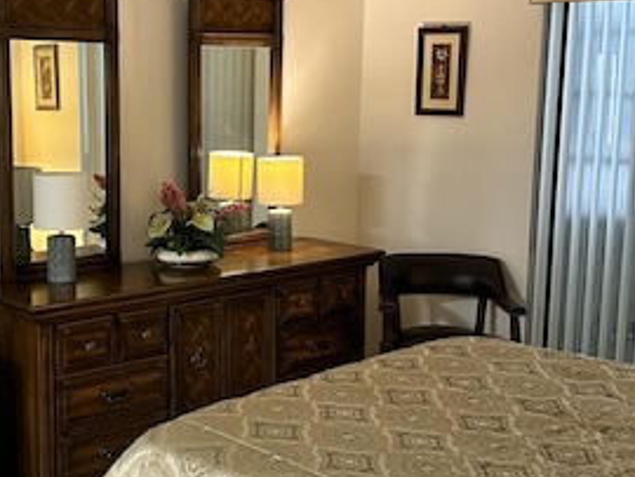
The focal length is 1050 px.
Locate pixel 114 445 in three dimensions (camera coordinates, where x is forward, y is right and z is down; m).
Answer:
(3.95, -0.78, 0.80)

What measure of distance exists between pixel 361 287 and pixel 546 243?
0.89 meters

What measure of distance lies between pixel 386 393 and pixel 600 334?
2042mm

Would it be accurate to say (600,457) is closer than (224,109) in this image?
Yes

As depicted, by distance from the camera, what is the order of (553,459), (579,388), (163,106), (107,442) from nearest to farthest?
(553,459), (579,388), (107,442), (163,106)

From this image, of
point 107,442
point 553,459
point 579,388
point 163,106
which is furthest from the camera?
point 163,106

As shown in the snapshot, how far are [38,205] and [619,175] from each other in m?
2.51

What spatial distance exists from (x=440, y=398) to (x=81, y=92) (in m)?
2.05

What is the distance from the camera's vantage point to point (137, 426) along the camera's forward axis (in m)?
4.03

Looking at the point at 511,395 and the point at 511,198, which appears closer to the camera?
the point at 511,395

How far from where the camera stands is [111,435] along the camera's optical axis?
3947 mm

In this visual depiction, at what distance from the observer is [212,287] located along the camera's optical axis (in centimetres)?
420

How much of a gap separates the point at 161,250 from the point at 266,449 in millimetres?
1926

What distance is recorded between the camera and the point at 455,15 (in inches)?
204

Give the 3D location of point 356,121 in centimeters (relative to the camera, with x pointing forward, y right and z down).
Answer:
(560, 20, -62)

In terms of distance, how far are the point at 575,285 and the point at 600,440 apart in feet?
7.02

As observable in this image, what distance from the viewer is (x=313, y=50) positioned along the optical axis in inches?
209

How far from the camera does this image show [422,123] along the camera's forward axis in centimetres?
537

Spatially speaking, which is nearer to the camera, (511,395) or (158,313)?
(511,395)

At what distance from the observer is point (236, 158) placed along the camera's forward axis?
4.85 m

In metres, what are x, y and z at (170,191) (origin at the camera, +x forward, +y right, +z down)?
(4.45, -0.63, -0.20)

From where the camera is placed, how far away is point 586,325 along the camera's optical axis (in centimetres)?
490

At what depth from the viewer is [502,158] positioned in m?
5.08
